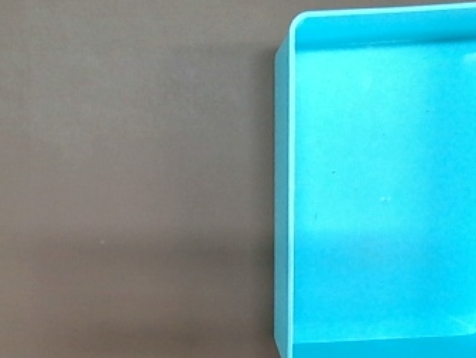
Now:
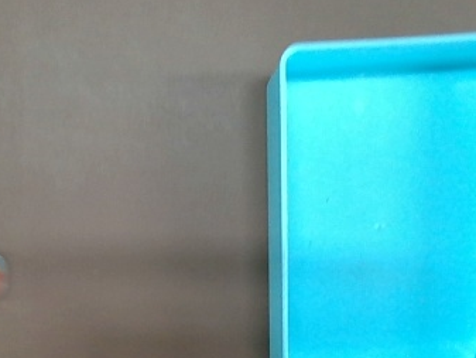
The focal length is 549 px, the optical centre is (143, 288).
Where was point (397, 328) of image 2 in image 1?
[401, 302]
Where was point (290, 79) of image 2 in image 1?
[299, 49]
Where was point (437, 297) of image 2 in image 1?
[441, 271]
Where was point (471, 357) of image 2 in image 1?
[473, 330]
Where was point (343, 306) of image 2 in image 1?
[348, 279]
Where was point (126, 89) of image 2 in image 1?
[134, 59]
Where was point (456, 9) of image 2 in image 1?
out of view
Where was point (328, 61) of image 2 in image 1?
[337, 30]
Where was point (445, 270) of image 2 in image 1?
[450, 244]
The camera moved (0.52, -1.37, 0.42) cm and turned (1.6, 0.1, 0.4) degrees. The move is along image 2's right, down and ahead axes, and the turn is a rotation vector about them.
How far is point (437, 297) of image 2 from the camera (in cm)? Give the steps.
Same point in image 1: (441, 271)
Lens distortion: small
Without the rotation = (441, 271) rotated by (-1.6, -0.1, -0.4) degrees = (440, 284)
Shift in y = 284 - 297 = -13 px
Pixels from centre = 284 - 288 = -4 px
Depth = (focal length · move down - pixels from centre · move ahead) / shift = (549 · (-1.37) - (-4) · 0.42) / (-13) = (-752.13 - (-1.68)) / (-13) = -750.45 / (-13) = 57.7 cm
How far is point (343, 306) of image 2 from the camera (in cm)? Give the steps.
Same point in image 1: (348, 279)
Lens distortion: small
Without the rotation = (348, 279) rotated by (-1.6, -0.1, -0.4) degrees = (347, 293)
Shift in y = 293 - 306 = -13 px
Pixels from centre = 293 - 288 = 5 px
Depth = (focal length · move down - pixels from centre · move ahead) / shift = (549 · (-1.37) - 5 · 0.42) / (-13) = (-752.13 - 2.1) / (-13) = -754.23 / (-13) = 58.0 cm
